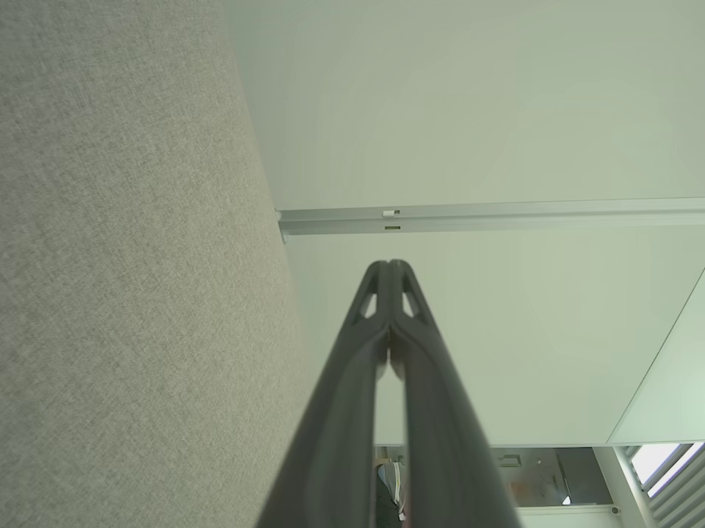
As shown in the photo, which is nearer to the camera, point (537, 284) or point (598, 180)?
point (598, 180)

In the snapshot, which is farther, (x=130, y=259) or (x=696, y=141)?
(x=696, y=141)

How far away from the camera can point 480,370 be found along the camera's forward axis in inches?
38.32

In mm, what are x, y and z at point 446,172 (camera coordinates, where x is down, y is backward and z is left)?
(-164, -632, -171)

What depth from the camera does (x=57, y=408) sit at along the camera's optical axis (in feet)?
0.491

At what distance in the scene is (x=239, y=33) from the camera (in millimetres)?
565

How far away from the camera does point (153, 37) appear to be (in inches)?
8.23

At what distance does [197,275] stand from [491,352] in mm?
854

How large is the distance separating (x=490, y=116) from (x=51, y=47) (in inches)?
21.88

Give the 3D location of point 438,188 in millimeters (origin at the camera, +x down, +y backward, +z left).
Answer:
(-140, -656, -160)

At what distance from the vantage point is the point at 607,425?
108.8 cm

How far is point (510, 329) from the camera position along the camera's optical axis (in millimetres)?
868

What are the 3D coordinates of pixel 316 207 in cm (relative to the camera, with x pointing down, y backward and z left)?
(-11.6, -74.7, 7.3)

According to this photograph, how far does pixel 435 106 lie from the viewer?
56.4 centimetres

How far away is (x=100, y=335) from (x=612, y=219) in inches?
29.96

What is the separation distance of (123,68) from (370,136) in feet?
1.574

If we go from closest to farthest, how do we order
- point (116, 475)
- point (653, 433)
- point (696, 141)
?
point (116, 475)
point (696, 141)
point (653, 433)

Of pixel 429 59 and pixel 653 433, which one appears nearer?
pixel 429 59

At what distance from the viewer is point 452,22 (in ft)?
1.588

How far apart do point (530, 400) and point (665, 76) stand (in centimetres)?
88.5

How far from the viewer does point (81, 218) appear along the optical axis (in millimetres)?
161

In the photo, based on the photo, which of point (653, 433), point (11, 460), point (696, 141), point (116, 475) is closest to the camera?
point (11, 460)

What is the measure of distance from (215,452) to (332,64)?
546 mm
